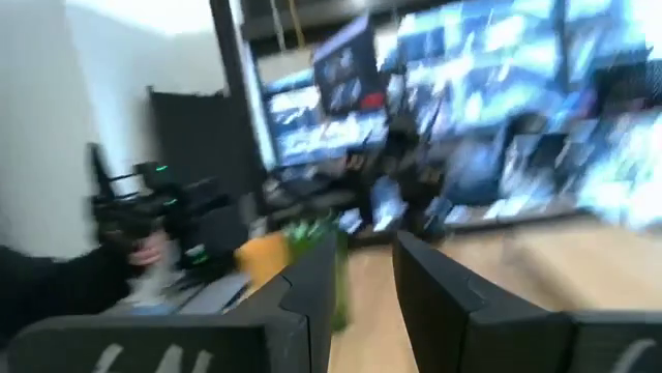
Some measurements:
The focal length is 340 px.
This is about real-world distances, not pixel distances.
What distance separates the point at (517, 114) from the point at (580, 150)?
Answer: roughly 59.0 cm
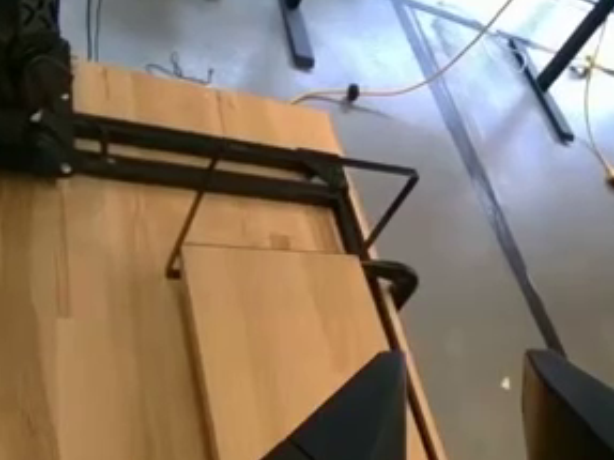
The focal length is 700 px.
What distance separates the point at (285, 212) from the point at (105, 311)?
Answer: roughly 25.8 cm
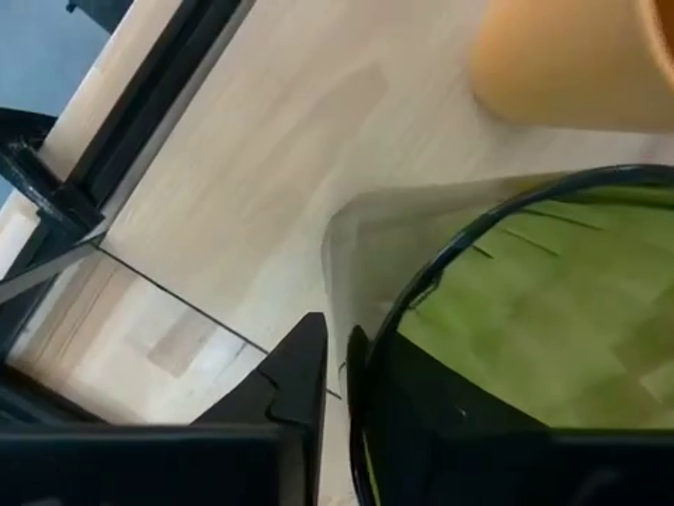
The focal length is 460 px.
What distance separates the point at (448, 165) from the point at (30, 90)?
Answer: roughly 103.5 cm
